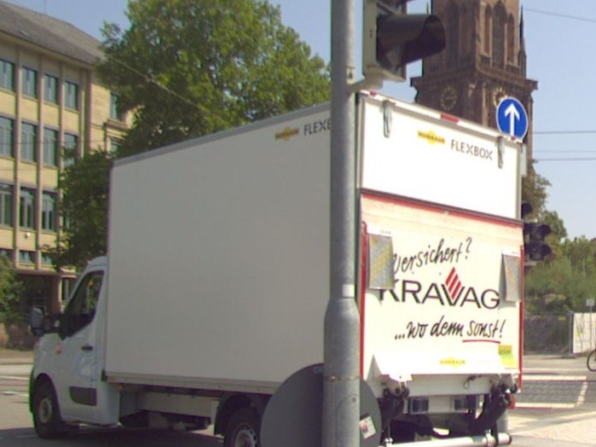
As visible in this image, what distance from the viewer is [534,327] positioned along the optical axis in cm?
709

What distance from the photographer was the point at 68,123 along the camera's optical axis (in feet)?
220

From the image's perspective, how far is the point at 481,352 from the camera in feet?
22.1

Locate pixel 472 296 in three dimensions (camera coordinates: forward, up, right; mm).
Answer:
(6888, -578, 1433)

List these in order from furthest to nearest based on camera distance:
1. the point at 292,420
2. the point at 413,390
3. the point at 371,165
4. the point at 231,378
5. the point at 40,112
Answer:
the point at 40,112
the point at 231,378
the point at 292,420
the point at 371,165
the point at 413,390

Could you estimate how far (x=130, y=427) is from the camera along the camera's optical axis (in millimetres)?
9522

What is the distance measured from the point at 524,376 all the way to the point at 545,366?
35cm

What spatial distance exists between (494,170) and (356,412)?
233 centimetres

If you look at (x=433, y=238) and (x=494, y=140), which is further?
(x=494, y=140)

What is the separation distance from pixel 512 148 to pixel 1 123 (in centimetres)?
5914

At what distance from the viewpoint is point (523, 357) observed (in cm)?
705

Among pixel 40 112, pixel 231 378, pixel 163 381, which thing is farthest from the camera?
pixel 40 112

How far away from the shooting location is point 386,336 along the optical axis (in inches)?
251

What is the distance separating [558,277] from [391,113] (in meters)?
2.20

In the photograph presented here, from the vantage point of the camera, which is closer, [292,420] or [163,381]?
[292,420]

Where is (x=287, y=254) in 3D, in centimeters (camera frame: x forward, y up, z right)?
(746, -26, -7)

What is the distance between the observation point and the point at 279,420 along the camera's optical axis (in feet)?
24.3

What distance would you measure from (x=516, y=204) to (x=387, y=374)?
191cm

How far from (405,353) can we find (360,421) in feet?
3.38

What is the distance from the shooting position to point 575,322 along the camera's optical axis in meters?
7.43

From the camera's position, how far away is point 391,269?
252 inches

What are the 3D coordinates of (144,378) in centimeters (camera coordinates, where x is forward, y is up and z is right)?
(917, -155, -151)

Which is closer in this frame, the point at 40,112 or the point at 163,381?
the point at 163,381
